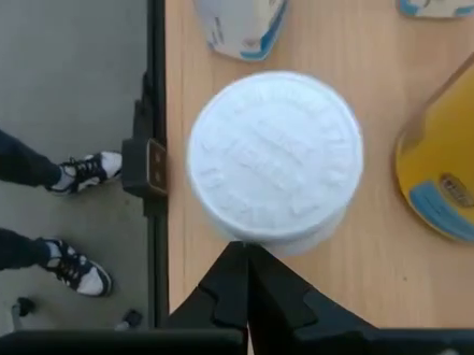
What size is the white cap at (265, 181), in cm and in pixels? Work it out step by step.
Real size ~ 4.4 cm
Edge pixels: (244, 240), (304, 75)
Size in the image = sqrt((304 - 244)**2 + (240 - 75)**2) = 176 px
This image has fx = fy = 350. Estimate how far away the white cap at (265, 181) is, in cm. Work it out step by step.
Distance from the camera = focal length * real size / size in the image = 350 * 4.4 / 176 = 8.8 cm
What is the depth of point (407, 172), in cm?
14.6
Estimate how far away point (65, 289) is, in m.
1.122
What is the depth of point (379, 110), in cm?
17.2
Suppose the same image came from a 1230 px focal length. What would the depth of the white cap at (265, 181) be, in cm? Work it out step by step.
Distance from the camera = focal length * real size / size in the image = 1230 * 4.4 / 176 = 30.8 cm
